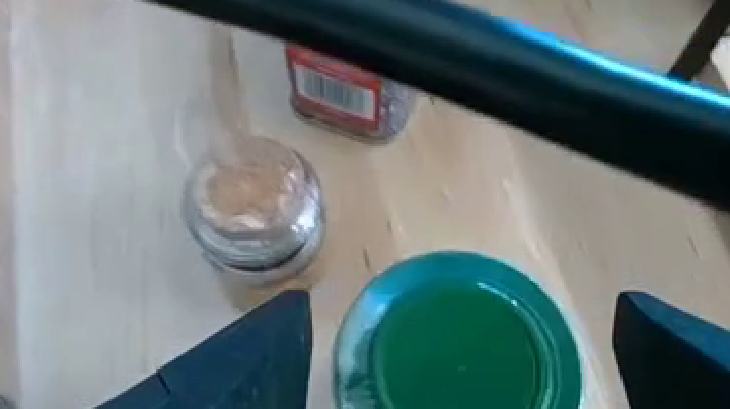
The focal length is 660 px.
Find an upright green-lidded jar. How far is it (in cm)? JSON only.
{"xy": [455, 373], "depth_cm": 11.5}
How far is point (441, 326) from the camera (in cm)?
11.8
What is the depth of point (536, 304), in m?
0.121
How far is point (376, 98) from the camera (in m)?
0.228
